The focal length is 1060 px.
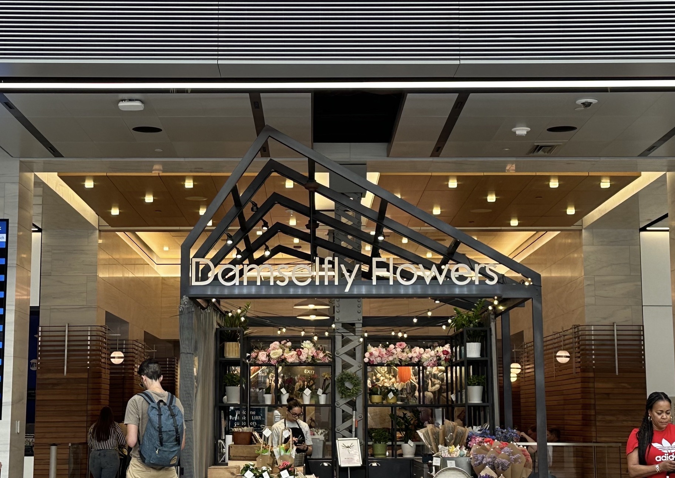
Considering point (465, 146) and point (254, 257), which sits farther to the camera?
point (254, 257)

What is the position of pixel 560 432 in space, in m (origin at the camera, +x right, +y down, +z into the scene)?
(3.74, 3.25, 17.89)

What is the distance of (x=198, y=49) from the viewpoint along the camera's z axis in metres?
8.18

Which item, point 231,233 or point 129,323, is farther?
point 129,323

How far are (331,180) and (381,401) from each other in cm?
254

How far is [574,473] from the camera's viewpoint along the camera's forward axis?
46.5ft

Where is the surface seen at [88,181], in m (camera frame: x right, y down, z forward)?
(-3.09, -0.72, 13.13)

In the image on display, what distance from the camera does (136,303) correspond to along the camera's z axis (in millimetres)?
19529

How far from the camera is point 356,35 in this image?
8231 mm

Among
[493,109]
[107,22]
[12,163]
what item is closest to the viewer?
[107,22]

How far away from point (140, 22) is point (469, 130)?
12.4ft

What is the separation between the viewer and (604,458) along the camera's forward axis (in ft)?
47.4

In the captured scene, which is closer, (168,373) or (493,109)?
(493,109)

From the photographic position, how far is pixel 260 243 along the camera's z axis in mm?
11718

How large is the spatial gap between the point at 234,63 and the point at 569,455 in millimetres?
8318

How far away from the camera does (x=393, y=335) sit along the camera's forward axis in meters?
12.3

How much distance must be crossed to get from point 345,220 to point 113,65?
5.21m

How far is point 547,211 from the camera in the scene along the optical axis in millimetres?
15404

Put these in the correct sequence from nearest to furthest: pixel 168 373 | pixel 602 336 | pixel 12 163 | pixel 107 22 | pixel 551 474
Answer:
pixel 107 22, pixel 12 163, pixel 551 474, pixel 602 336, pixel 168 373

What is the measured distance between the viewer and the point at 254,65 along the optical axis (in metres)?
8.23

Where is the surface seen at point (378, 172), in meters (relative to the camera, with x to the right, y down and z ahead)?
(0.47, -0.76, 12.31)

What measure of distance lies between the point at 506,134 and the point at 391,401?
10.4 feet

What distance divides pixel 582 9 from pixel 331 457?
5847mm
